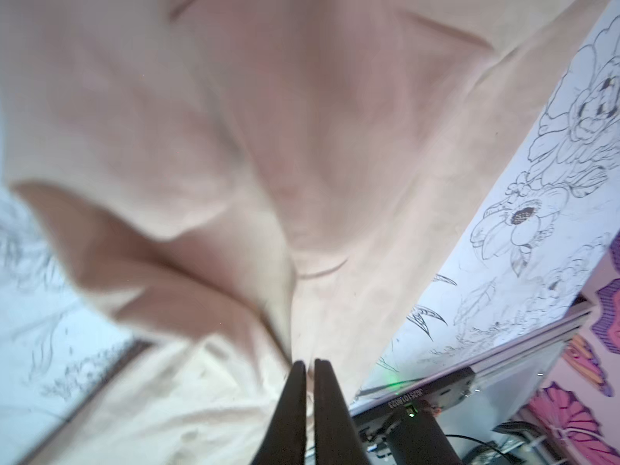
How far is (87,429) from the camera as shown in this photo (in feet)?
0.551

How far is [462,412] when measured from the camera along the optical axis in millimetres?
405

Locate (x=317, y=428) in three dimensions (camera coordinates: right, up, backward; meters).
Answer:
(0.002, -0.047, -0.067)

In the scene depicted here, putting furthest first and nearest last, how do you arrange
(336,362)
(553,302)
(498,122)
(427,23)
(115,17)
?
(553,302) > (336,362) > (498,122) > (427,23) > (115,17)

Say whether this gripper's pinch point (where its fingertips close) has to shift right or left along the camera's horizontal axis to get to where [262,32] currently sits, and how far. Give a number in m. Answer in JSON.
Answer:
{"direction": "left", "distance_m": 0.018}

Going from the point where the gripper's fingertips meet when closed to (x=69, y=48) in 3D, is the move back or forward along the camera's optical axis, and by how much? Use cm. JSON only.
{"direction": "back", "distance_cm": 1.8}

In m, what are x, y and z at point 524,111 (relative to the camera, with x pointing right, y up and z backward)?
(0.128, 0.067, -0.153)

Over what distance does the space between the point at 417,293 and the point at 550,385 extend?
48.3cm

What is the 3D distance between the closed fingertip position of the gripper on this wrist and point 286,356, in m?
0.099

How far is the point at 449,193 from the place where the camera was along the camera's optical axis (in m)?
0.161

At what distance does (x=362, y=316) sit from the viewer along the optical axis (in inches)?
7.68

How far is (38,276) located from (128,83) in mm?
93

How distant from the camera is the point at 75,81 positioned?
81mm

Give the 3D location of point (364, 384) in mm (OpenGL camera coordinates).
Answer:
(55, -145, -268)

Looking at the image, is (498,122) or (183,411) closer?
(498,122)

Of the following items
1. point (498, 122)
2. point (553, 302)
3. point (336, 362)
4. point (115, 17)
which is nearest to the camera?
point (115, 17)

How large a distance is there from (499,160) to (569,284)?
0.258m

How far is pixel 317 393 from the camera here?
0.262ft

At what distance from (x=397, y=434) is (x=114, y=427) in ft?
0.889

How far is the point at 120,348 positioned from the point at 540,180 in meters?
0.304

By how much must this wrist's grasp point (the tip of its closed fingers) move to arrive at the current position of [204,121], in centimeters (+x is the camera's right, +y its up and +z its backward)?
(-4.3, 8.9, -0.5)

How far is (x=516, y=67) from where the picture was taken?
0.134 m

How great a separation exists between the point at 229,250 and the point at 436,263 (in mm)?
147

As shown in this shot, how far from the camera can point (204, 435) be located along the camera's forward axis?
20.5 centimetres

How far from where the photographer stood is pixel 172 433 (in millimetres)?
190

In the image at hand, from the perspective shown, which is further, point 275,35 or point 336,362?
point 336,362

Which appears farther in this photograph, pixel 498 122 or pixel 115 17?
pixel 498 122
